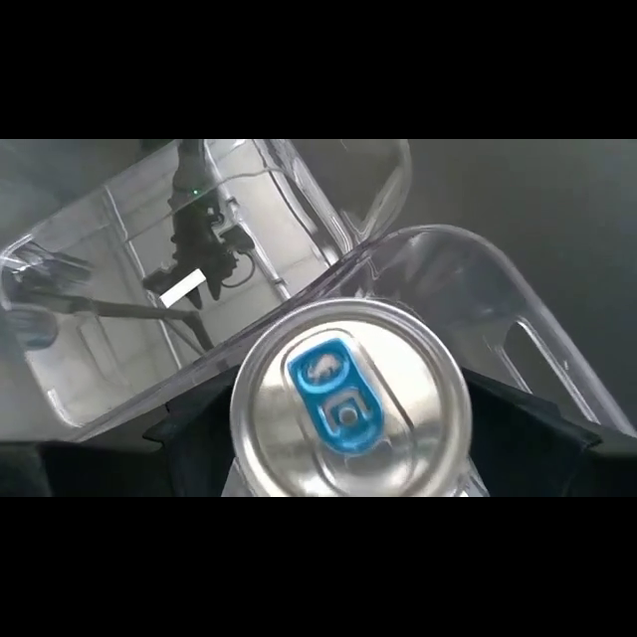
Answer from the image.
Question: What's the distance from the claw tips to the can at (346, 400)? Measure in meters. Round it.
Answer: 0.03

